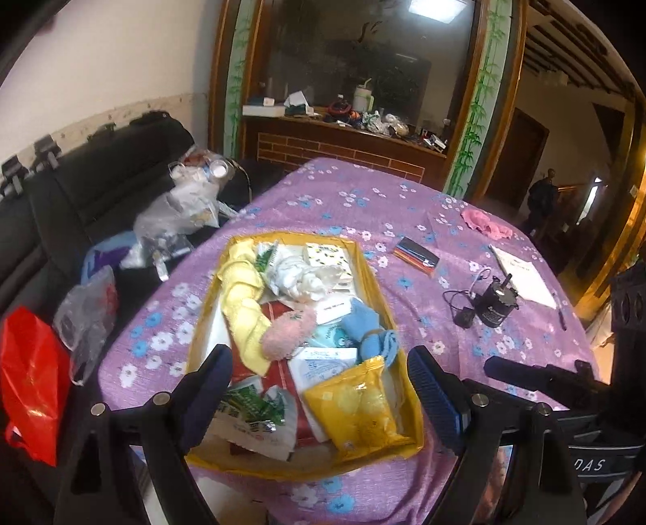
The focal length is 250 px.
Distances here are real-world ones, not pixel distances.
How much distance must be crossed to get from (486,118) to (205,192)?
1.609 m

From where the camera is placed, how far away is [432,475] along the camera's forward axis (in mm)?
151

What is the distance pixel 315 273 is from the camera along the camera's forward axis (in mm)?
244

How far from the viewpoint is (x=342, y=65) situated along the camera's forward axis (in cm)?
115.7

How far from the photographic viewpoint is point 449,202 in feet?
2.465

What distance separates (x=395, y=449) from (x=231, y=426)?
12.6cm

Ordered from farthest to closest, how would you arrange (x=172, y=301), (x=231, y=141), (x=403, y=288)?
(x=231, y=141) → (x=403, y=288) → (x=172, y=301)

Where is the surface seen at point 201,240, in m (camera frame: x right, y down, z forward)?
(-0.475, -0.090, 0.897)

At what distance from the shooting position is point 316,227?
16.77 inches

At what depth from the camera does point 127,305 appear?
593mm

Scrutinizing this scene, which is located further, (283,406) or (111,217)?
(111,217)

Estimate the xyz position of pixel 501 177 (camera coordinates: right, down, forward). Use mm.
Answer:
(3162, -1576, 3437)

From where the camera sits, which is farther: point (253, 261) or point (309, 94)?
point (309, 94)

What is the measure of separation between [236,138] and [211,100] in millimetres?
337

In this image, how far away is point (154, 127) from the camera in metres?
0.923

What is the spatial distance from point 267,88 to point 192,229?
1.089 meters

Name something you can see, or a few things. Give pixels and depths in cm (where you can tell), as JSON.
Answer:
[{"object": "wooden brick-patterned cabinet", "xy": [344, 148], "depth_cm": 127.1}, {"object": "yellow tray", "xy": [411, 419], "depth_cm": 16.9}, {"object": "black sofa", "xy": [80, 189]}, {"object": "cream wall", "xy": [121, 59]}]

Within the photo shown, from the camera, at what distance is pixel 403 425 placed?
176mm
